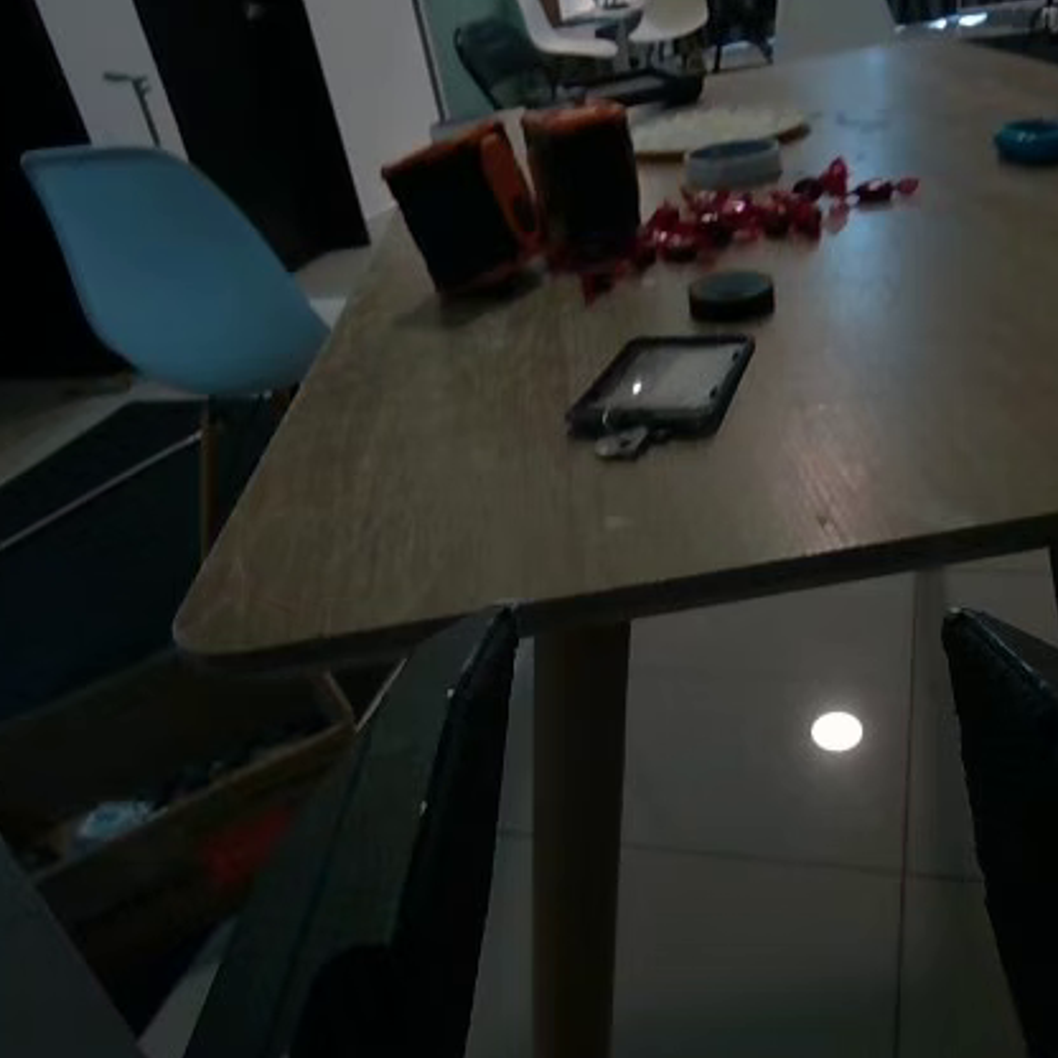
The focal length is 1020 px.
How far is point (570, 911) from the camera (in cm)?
57.6
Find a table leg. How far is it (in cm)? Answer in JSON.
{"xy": [573, 746], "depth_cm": 52.8}
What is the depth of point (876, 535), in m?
0.345
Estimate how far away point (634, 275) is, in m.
0.650
